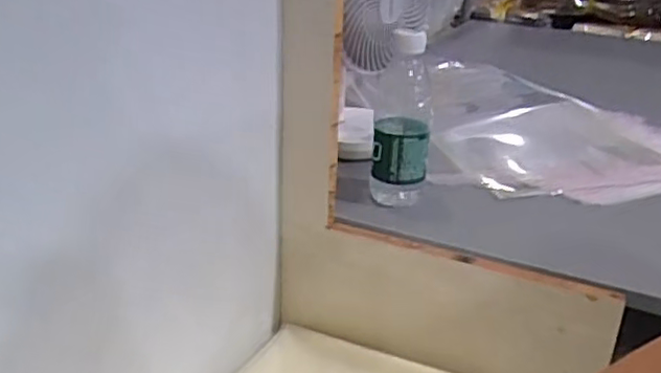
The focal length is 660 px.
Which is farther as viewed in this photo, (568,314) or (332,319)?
(332,319)

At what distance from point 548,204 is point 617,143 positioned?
0.226 metres

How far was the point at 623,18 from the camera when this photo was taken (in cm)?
161.8

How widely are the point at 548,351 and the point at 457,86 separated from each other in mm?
555

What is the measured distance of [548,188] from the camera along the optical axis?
73.6 centimetres

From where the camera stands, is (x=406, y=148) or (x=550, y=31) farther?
(x=550, y=31)

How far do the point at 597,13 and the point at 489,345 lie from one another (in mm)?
1318

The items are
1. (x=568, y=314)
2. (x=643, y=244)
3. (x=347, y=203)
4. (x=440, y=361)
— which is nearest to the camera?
(x=568, y=314)

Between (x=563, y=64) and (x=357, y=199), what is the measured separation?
98.4 centimetres

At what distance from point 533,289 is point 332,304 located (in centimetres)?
18.7

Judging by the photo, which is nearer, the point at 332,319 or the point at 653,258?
the point at 332,319

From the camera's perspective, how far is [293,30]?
615mm

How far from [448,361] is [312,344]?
0.439 ft

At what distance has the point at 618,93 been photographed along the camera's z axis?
144.5 centimetres

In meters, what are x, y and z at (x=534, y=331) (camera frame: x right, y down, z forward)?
(0.178, 0.126, 0.575)

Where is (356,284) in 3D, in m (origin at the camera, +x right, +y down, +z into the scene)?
(0.024, 0.091, 0.611)

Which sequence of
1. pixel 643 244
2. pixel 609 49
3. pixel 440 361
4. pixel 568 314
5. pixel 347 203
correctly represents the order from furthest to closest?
pixel 609 49 → pixel 643 244 → pixel 347 203 → pixel 440 361 → pixel 568 314

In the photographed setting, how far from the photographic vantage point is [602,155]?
834 millimetres

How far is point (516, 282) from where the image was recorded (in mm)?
576

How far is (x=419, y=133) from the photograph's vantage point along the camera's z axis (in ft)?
2.174

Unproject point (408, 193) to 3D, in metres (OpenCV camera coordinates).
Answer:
(0.081, 0.007, 0.684)

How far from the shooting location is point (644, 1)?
62.33 inches

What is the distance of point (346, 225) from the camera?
646 millimetres
